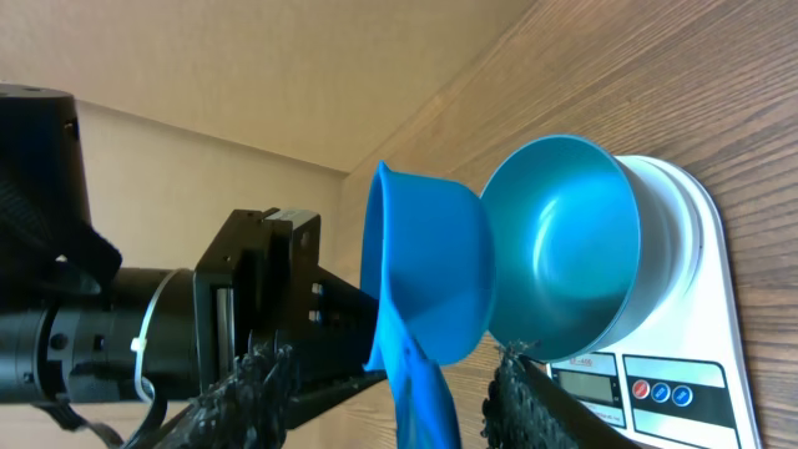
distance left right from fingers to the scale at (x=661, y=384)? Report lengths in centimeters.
Right: 19 cm.
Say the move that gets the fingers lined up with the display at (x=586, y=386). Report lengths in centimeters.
Right: 16 cm and down: 19 cm.
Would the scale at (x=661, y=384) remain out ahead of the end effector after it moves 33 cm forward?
Nope.
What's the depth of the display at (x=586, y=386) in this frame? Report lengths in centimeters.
33 cm.
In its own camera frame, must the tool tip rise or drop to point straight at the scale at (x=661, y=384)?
Down.
